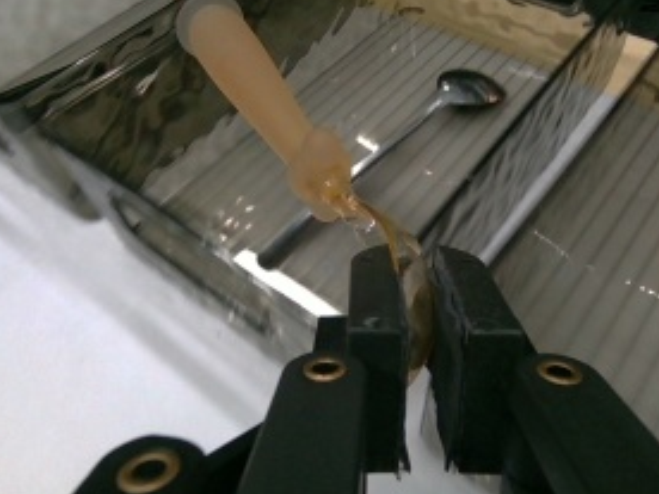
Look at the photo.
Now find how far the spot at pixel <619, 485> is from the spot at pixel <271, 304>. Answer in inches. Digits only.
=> 4.9
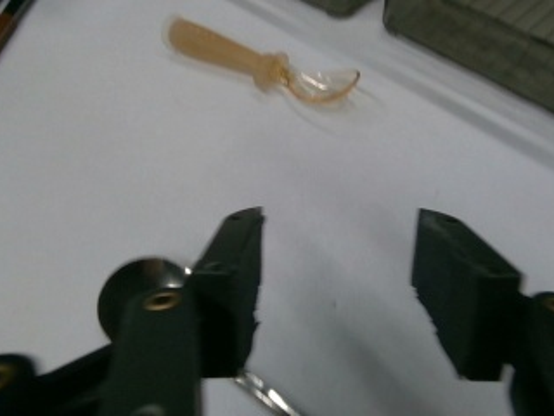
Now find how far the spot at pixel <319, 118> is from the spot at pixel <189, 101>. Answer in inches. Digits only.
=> 3.0
